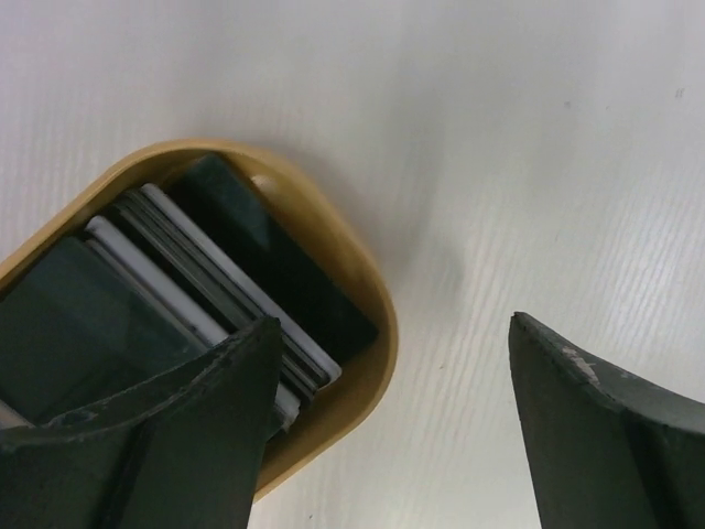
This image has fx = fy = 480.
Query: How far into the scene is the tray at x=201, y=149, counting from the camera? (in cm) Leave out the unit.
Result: 15.7
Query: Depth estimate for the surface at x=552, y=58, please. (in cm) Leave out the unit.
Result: 16.2
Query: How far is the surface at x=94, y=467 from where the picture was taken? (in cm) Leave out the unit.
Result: 6.1
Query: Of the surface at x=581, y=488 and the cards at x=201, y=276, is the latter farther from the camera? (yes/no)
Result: yes
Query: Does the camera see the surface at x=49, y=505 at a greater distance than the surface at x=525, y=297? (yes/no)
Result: no
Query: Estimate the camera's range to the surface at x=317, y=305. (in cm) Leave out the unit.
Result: 15.9
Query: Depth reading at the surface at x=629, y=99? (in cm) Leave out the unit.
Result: 16.5
